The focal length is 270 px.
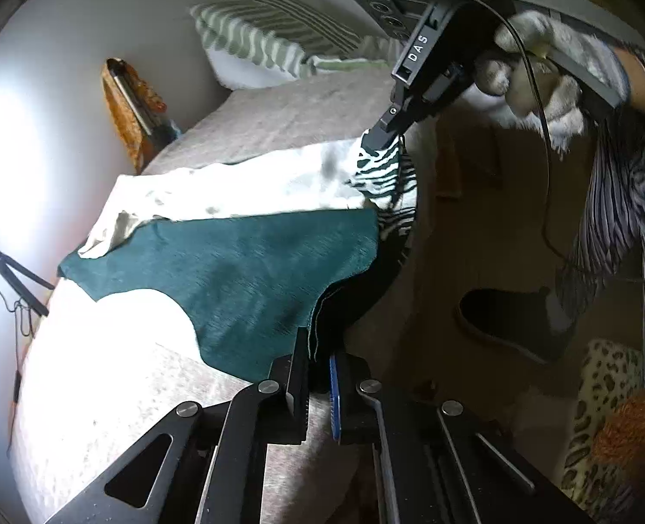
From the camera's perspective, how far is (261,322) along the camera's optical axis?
13.8 cm

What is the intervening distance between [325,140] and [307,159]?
0.175ft

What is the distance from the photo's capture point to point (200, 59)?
536 mm

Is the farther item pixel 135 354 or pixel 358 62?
pixel 358 62

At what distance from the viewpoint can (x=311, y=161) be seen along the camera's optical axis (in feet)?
0.757

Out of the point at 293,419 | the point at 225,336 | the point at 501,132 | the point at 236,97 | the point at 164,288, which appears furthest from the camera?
the point at 236,97

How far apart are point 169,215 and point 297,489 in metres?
0.281

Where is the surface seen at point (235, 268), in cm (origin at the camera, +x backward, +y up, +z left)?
(-16.9, -0.4, 5.8)

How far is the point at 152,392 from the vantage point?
0.138 m

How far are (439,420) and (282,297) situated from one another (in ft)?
0.338

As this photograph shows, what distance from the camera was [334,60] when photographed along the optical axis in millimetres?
507

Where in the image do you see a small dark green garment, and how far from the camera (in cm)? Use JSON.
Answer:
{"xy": [246, 273], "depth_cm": 16.3}

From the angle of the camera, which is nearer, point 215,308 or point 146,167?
point 215,308

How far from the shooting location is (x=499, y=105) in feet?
1.334

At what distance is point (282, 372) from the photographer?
0.090m

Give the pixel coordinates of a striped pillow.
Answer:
(273,32)

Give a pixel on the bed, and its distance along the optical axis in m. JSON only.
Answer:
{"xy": [280, 110], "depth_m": 0.408}

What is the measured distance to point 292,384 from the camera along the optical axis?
0.264 feet

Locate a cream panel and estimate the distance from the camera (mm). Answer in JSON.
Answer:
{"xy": [239, 187], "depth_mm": 246}

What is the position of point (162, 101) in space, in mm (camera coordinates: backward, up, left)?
(-462, 393, 387)

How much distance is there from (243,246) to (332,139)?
16.7cm

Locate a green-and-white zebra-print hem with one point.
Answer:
[380, 175]
